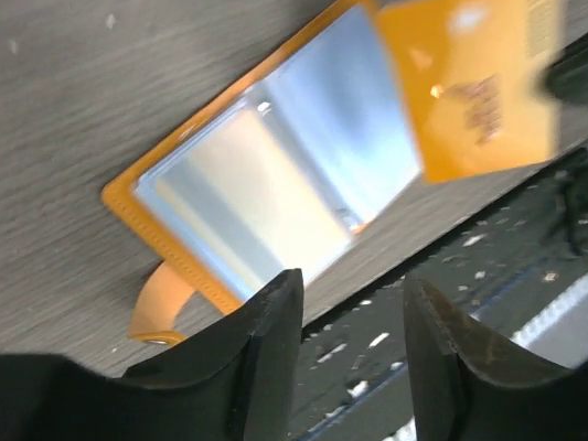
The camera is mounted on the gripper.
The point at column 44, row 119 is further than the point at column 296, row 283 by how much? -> About 6.3 cm.
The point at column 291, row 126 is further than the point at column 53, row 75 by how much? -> About 3.4 cm.
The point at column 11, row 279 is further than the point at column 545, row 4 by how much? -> About 6.9 cm.
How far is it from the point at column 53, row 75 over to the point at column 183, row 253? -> approx 8.6 cm
